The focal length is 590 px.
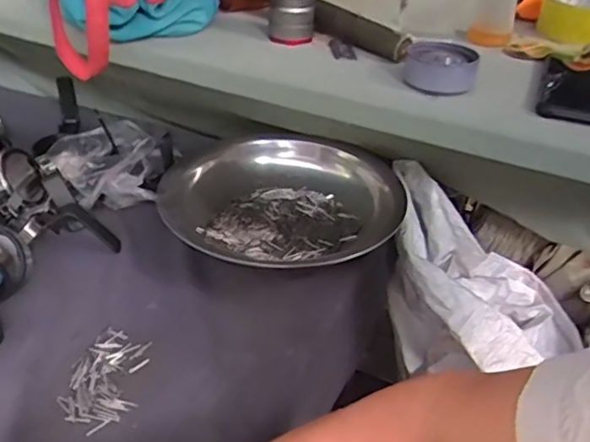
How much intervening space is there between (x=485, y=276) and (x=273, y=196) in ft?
0.982

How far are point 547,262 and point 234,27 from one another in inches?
19.82

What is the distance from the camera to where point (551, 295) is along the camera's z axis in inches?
30.93

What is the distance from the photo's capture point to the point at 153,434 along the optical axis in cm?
46.3

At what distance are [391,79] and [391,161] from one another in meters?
0.194

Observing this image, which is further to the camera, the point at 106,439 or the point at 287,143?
the point at 287,143

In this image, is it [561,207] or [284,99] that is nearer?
[284,99]

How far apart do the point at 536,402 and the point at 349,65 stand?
1.286 feet

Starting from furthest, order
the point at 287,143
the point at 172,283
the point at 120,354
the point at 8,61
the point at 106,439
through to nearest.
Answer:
1. the point at 8,61
2. the point at 287,143
3. the point at 172,283
4. the point at 120,354
5. the point at 106,439

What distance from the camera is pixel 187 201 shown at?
64.7 centimetres

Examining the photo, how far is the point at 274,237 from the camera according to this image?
656 millimetres

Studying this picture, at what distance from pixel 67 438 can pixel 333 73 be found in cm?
39.6

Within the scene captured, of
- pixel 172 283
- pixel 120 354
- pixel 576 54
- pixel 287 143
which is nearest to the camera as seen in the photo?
pixel 120 354

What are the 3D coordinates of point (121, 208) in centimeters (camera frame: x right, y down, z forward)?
(-20.1, -1.4, 68.7)

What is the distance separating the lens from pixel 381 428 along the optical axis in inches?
14.29

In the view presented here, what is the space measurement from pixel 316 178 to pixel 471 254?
21.8 centimetres

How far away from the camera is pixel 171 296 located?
0.574 m

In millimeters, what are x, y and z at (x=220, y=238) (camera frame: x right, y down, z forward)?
(-81, 19, 643)

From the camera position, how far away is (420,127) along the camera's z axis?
0.516m

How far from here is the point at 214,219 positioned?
66.9cm

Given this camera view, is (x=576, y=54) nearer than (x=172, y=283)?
No

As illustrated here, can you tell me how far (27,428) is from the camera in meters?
0.454

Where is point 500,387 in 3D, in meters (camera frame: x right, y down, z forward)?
(0.123, 0.100, 0.355)
